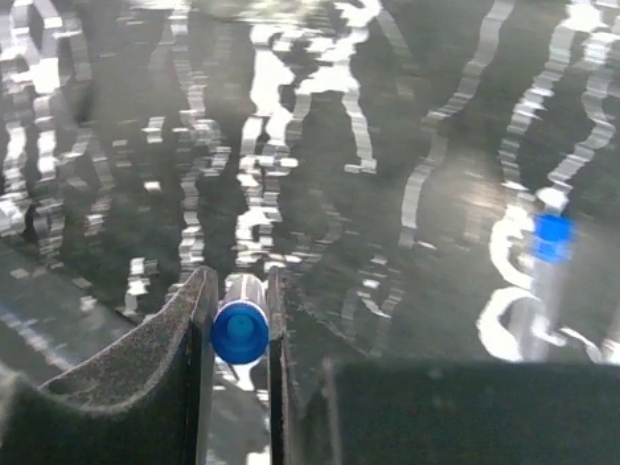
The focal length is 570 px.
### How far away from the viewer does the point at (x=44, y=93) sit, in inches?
Seen from the camera, the point at (x=44, y=93) lies at a depth of 14.3in.

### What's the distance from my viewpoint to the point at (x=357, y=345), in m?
From the viewpoint of this photo, the point at (x=357, y=345) is 0.302m away.

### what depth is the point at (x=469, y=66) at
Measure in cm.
The point at (x=469, y=66) lies at roughly 23.8cm from the camera.

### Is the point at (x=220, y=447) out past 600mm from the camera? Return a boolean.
False

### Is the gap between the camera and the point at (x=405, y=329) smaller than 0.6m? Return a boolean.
True

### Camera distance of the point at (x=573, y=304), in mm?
In camera coordinates, the point at (x=573, y=304) has a depth of 245mm.

